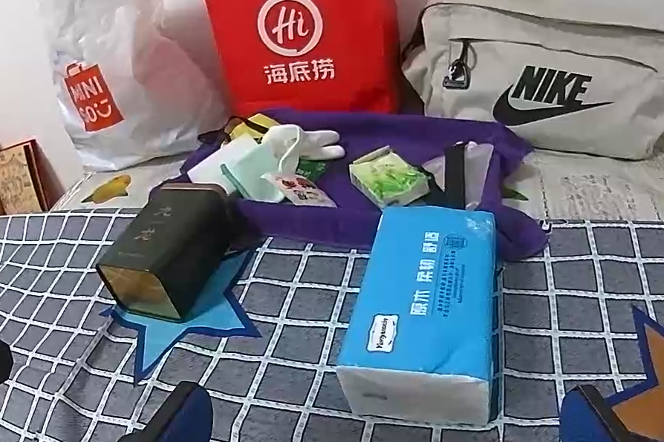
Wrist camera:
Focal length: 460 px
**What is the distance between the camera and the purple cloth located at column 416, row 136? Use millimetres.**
539

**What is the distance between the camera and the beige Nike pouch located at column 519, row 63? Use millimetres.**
481

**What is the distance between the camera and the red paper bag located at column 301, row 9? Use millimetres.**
489

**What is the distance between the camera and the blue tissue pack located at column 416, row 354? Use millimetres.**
254

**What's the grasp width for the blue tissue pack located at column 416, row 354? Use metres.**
0.09

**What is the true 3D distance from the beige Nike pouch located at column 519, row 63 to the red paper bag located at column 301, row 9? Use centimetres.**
27

